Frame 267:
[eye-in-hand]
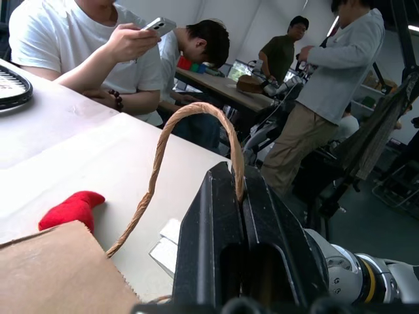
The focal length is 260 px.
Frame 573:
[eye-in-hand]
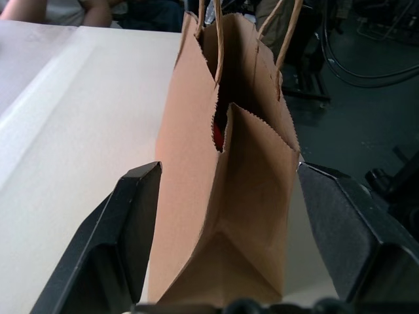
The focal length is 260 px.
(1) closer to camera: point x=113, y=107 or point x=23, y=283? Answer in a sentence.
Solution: Looking at point x=113, y=107 and point x=23, y=283, what sits nearer the lens is point x=23, y=283.
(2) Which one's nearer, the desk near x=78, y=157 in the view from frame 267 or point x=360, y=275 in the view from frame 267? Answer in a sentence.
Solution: Weighing the desk near x=78, y=157 in the view from frame 267 against point x=360, y=275 in the view from frame 267 for camera distance, the nearer is point x=360, y=275 in the view from frame 267.
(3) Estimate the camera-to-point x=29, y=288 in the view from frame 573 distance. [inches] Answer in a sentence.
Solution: Point x=29, y=288 in the view from frame 573 is at a depth of 6.9 inches.
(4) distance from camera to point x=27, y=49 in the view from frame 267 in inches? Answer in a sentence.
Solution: The z-distance from the camera to point x=27, y=49 in the view from frame 267 is 27.1 inches.
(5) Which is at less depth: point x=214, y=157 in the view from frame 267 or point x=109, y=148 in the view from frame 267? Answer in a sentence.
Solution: Between point x=214, y=157 in the view from frame 267 and point x=109, y=148 in the view from frame 267, the one more in the foreground is point x=109, y=148 in the view from frame 267.
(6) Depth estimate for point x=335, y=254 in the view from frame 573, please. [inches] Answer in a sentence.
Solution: Relative to the camera, point x=335, y=254 in the view from frame 573 sits at a depth of 2.9 inches.
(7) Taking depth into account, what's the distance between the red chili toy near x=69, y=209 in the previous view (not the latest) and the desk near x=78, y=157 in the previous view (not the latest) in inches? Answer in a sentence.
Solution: distance from the red chili toy near x=69, y=209 in the previous view (not the latest) to the desk near x=78, y=157 in the previous view (not the latest) is roughly 6.6 inches
